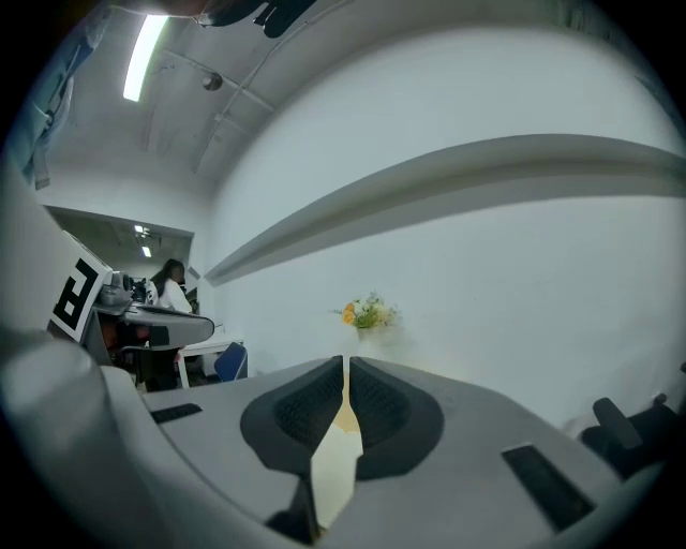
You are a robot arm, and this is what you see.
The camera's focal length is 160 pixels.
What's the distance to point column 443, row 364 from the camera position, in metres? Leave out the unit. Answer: 0.486
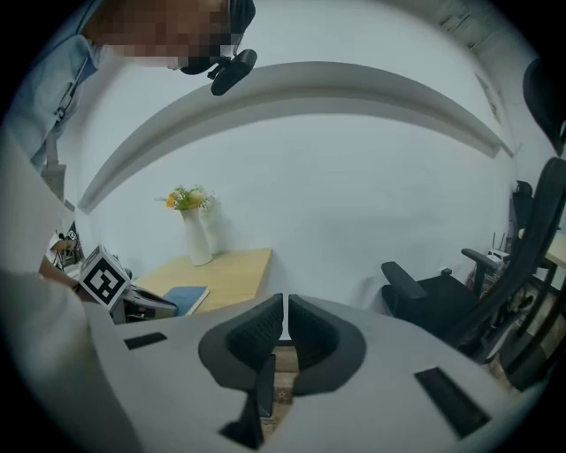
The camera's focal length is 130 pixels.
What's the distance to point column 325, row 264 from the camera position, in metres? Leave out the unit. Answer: 0.606
